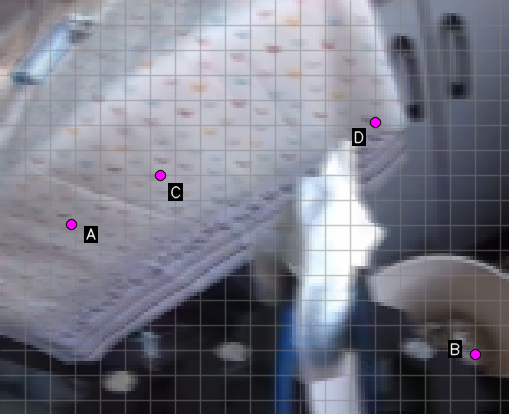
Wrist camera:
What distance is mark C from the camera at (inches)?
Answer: 13.8 inches.
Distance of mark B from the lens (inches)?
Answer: 16.6 inches.
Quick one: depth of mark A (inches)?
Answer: 14.6 inches.
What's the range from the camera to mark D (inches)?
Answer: 13.2 inches.
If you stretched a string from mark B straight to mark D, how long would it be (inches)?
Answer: 13.8 inches.
